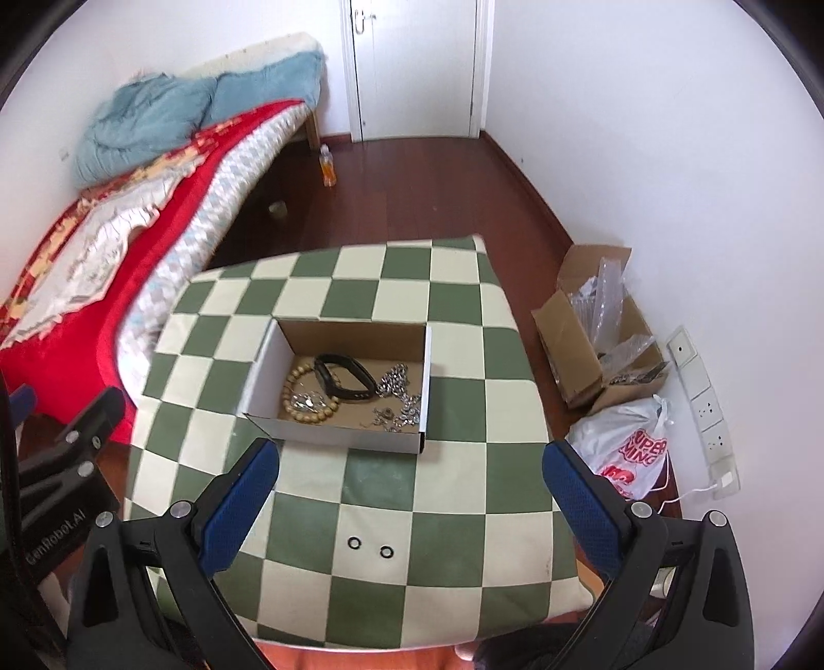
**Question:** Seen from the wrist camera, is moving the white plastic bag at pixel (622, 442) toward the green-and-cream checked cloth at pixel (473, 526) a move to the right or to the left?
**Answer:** left

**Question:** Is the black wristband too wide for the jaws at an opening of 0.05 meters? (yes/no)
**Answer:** yes

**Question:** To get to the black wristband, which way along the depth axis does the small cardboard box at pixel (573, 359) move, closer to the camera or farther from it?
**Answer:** closer

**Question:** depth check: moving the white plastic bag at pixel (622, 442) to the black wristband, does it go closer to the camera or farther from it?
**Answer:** closer

